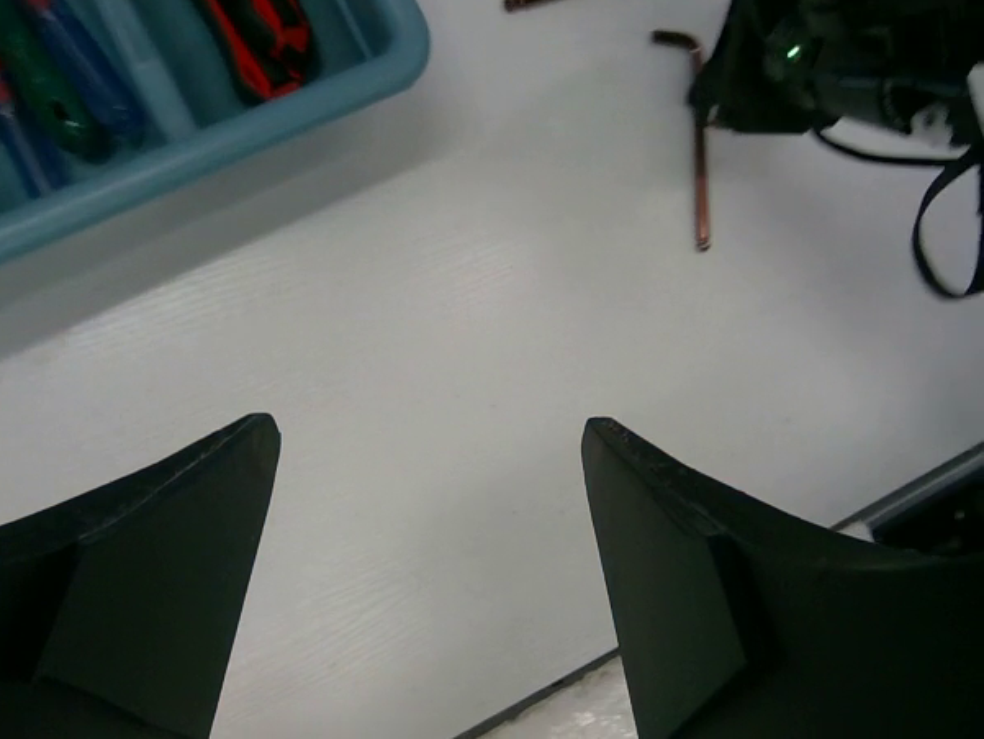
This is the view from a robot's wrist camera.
Sweeping right in the camera image, does the gripper travel away from or toward the brown L-shaped hex key at pixel (683, 41)? Answer: toward
Scanning sideways across the image, starting from which edge, right or left, would the green handle turn up later? Answer: right
To shove the green handle toward the middle of the image, which side of it do you press on, left or right? Answer: left
If the right half of the photo were blacked out, could you still see the brown L-shaped hex key at pixel (683, 41)? Answer: no
